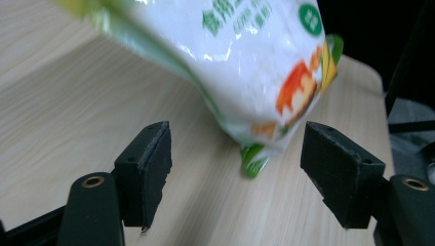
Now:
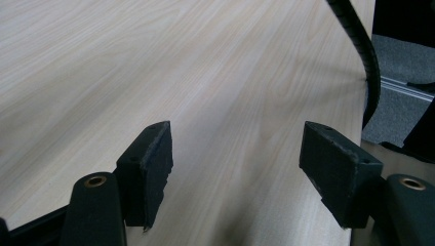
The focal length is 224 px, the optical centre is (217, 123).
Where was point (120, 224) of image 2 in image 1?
on the gripper
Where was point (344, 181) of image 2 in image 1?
on the gripper
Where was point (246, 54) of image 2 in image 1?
[254, 186]
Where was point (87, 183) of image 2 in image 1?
on the gripper
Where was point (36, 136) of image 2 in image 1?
out of view
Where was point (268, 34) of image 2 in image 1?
hidden
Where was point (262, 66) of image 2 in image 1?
[276, 211]
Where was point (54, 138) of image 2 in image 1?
out of view
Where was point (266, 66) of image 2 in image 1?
[282, 211]
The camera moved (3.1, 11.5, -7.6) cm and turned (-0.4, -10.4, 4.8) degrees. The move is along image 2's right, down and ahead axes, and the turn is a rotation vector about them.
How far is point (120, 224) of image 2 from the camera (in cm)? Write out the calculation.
Same point in image 1: it moves with the camera, so can't triangulate
Estimated depth ≈ 5.1 cm
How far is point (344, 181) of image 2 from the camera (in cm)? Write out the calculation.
Same point in image 1: it moves with the camera, so can't triangulate
Estimated depth ≈ 7.4 cm
